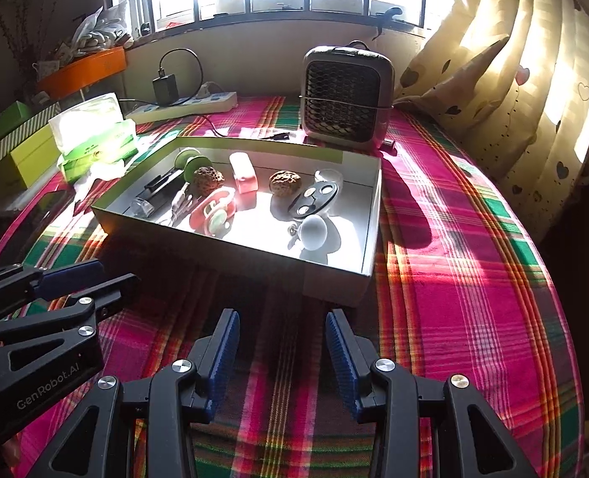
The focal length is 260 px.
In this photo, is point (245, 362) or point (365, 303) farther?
point (365, 303)

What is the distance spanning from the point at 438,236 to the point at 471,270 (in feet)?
0.146

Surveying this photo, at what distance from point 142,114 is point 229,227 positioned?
44.6cm

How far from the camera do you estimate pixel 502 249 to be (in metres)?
0.203

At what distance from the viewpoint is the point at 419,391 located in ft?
0.219

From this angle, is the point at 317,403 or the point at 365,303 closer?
the point at 317,403

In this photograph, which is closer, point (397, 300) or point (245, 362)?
point (245, 362)

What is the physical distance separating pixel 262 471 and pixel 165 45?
816 millimetres

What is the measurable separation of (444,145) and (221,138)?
1.206 ft

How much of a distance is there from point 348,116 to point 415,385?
0.297 meters

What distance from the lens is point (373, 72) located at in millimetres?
240

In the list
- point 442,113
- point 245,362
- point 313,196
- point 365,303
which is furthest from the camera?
point 442,113

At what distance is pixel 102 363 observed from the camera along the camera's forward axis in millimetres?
73

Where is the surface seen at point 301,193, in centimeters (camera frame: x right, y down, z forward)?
(0.7, -4.1, 22.9)

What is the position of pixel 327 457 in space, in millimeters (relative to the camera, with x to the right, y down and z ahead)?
(19, 112, 97)

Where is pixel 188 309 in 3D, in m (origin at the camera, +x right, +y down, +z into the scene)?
(-0.071, 0.047, 0.159)

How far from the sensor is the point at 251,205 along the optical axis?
0.765 ft

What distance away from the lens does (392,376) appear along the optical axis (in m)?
0.070

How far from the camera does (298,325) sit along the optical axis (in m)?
0.154

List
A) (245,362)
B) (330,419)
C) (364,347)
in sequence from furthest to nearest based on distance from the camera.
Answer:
(245,362)
(330,419)
(364,347)

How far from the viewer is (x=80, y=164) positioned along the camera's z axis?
0.275 metres

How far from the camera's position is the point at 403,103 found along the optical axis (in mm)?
479

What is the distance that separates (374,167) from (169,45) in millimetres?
649
